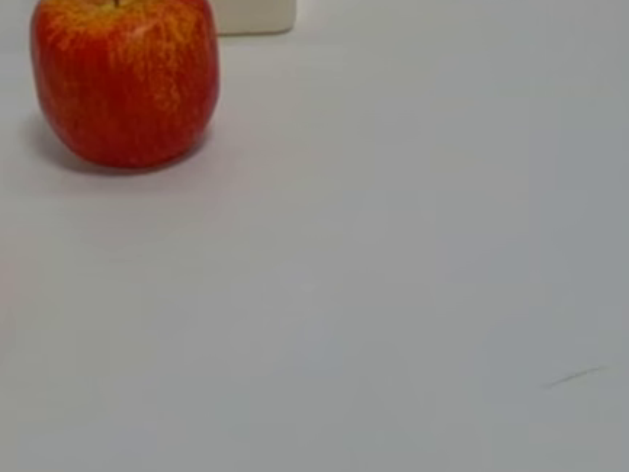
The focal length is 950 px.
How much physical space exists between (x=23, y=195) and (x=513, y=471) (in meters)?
0.229

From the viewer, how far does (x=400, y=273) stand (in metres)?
0.333

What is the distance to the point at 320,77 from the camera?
1.579 feet

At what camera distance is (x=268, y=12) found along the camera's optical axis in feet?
1.712

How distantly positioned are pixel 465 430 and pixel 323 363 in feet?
0.164

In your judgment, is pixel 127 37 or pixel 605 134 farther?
pixel 605 134

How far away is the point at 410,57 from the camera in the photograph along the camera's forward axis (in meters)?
0.502

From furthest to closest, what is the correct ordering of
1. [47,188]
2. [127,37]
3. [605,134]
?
1. [605,134]
2. [47,188]
3. [127,37]

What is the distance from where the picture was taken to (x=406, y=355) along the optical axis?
295mm

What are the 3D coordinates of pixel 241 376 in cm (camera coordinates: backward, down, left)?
(-28.7, 4.4, 2.3)

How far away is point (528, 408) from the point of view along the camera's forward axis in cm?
27.5

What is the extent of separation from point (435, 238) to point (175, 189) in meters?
0.107

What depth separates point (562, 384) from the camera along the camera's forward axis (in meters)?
0.285

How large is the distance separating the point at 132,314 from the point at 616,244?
175mm

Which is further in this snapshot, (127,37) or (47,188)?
(47,188)

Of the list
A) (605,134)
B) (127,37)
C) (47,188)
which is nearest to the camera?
(127,37)

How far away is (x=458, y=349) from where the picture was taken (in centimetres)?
29.8

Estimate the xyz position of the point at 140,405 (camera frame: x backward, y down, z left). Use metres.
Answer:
(-0.275, 0.051, 0.052)

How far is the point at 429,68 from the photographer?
487mm

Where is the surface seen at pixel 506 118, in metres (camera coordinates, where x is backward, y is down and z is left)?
(-0.440, -0.052, -0.086)

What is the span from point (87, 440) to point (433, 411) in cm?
10.0
